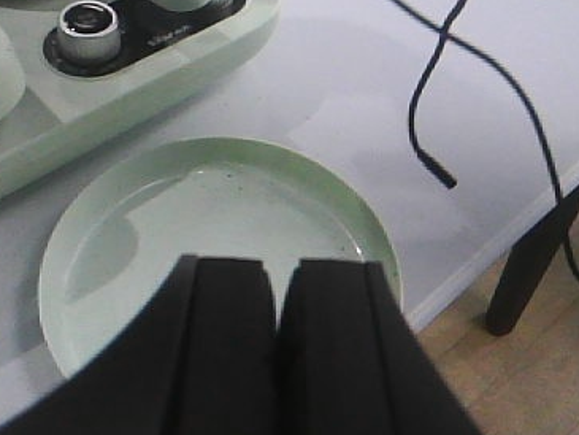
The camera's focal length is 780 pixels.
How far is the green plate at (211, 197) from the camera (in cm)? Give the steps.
Actual span ≈ 17.7 cm
Edge pixels: (40, 278), (363, 202)
Apparent span = √((363 − 40)² + (278 − 202)²) = 332 px
Distance = focal length × actual span / apparent span = 780 × 17.7 / 332 = 41.6 cm
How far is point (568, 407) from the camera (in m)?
1.251
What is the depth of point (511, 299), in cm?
121.9
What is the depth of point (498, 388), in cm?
125.9
